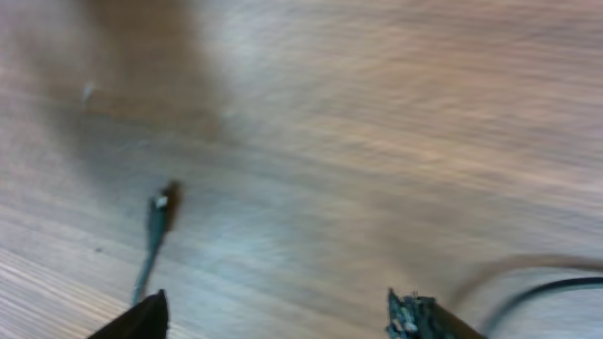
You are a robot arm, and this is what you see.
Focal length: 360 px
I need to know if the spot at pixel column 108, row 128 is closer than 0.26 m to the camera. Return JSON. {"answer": true}
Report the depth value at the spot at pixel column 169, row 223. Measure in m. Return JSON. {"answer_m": 0.188}
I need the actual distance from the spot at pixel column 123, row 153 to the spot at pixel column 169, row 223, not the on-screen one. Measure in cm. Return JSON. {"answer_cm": 4.3}
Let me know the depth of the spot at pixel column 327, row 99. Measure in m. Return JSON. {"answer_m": 0.141}
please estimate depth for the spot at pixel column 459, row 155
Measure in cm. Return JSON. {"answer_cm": 13.2}
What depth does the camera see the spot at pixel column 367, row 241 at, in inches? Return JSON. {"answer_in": 6.1}
